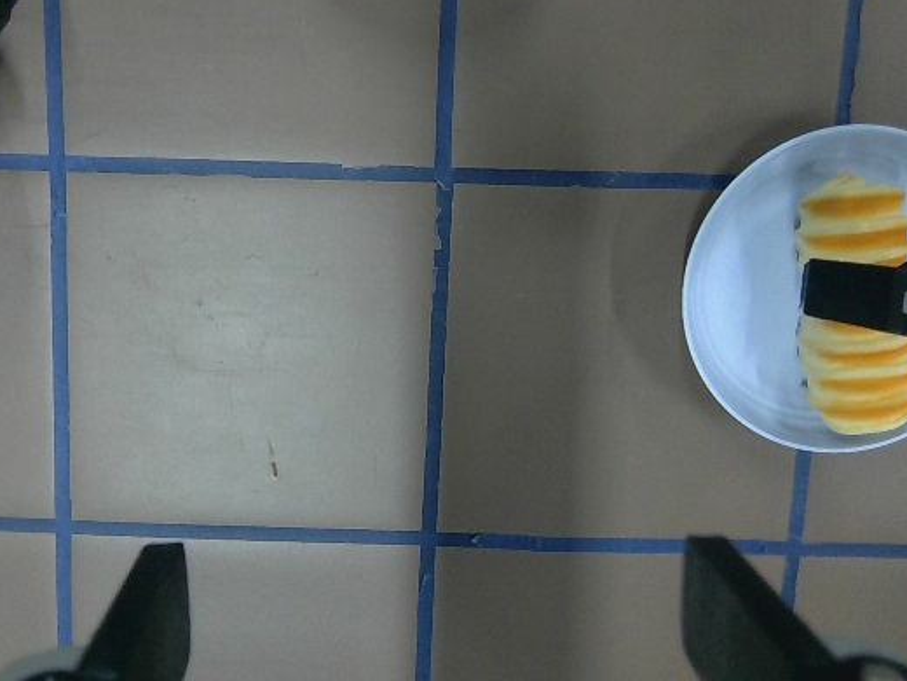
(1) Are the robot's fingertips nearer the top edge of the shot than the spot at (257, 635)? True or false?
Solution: true
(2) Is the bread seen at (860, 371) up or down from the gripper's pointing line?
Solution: down
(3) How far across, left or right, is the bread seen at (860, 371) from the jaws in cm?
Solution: right 27.3
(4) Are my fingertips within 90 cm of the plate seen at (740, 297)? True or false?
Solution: true
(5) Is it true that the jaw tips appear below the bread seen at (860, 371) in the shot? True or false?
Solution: true
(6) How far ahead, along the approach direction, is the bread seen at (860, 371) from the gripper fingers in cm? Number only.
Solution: 31.0
